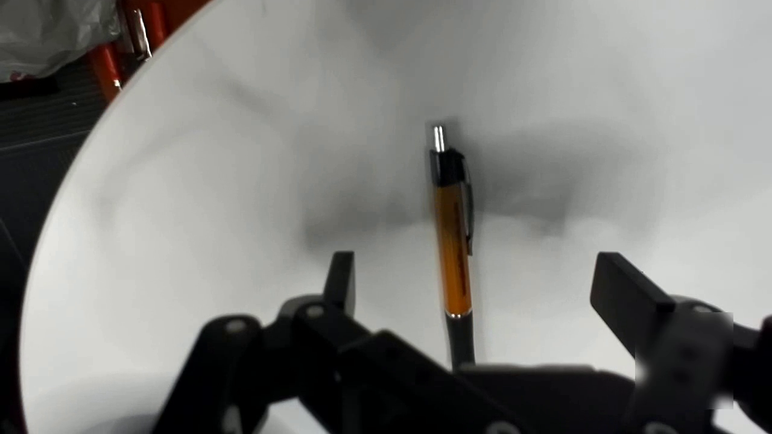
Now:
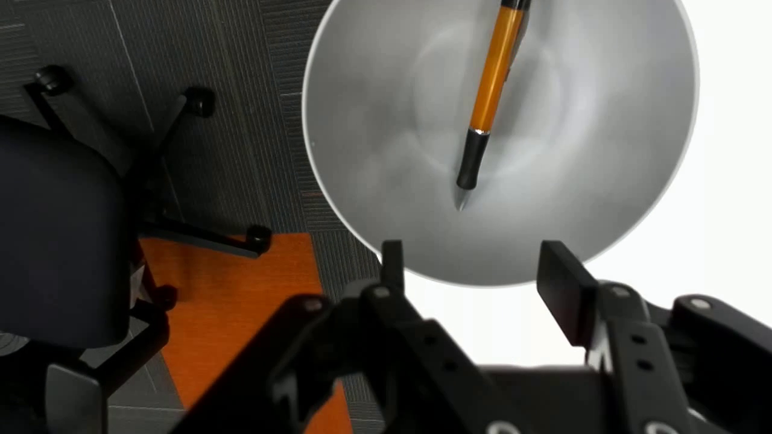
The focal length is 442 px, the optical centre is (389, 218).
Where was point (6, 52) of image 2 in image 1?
out of view
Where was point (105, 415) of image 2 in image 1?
out of view
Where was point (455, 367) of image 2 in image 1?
on the gripper
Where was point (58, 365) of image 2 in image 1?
out of view
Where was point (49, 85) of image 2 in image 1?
out of view
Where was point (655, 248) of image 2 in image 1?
out of view
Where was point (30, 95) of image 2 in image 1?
out of view
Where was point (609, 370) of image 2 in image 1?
on the gripper
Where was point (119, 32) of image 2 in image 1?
out of view
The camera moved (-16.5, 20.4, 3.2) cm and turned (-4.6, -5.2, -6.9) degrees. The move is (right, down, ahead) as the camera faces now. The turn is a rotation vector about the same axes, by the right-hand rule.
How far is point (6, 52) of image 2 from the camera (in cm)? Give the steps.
Match in image 1: out of view, so can't triangulate
Depth ≈ 110.1 cm
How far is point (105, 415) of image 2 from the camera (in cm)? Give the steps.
Match in image 1: out of view, so can't triangulate
Depth ≈ 67.6 cm
